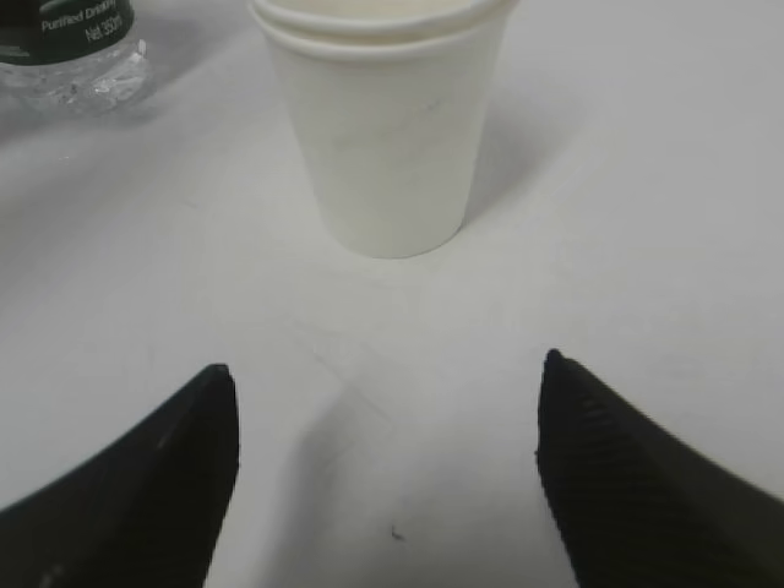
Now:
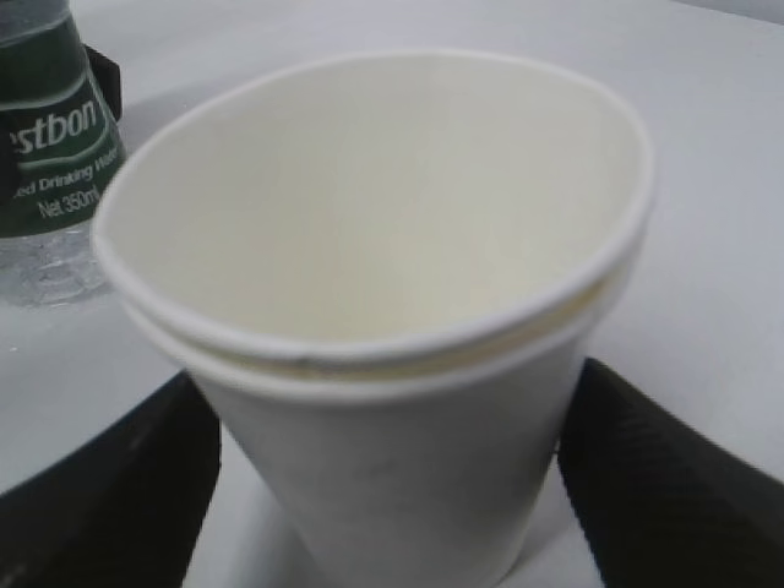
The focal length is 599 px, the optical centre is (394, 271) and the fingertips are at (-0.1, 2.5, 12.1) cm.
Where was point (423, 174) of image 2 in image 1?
out of view
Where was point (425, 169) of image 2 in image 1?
out of view
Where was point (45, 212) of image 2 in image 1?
[90, 36]
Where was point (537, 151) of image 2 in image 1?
out of view
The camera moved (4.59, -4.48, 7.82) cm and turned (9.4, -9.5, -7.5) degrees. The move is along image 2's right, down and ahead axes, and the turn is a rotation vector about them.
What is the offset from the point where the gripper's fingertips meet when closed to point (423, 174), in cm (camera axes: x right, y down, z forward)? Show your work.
Same point in image 1: out of view, so can't triangulate
Estimated depth ≈ 12.0 cm
Right of the camera = (x - centre x) · depth / focal length = (423 - 394) · 12.0 / 599 = 0.6 cm
Down from the camera = (y - centre y) · depth / focal length = (174 - 271) · 12.0 / 599 = -1.9 cm
From the fingertips = (right, down, depth) - fingertips = (0.6, -1.9, 12.0) - (-0.1, 2.5, 12.1) = (0.7, -4.4, -0.1) cm
Between the fingers? no
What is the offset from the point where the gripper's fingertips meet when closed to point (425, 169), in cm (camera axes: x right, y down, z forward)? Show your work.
Same point in image 1: out of view, so can't triangulate
Estimated depth ≈ 12.0 cm
Right of the camera = (x - centre x) · depth / focal length = (425 - 394) · 12.0 / 599 = 0.6 cm
Down from the camera = (y - centre y) · depth / focal length = (169 - 271) · 12.0 / 599 = -2.0 cm
From the fingertips = (right, down, depth) - fingertips = (0.6, -2.0, 12.0) - (-0.1, 2.5, 12.1) = (0.7, -4.5, -0.1) cm
Between the fingers? no
